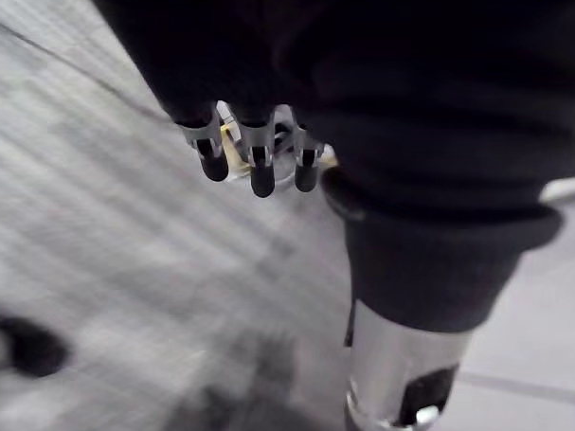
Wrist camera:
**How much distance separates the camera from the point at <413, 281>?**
8.7 centimeters

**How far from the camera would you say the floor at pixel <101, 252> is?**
50.5 centimeters

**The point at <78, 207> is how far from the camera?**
50.8 centimeters

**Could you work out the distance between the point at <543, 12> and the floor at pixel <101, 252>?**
59.2 centimeters

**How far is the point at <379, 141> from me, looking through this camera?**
6.5 centimeters

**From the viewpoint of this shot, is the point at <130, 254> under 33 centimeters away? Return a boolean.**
false

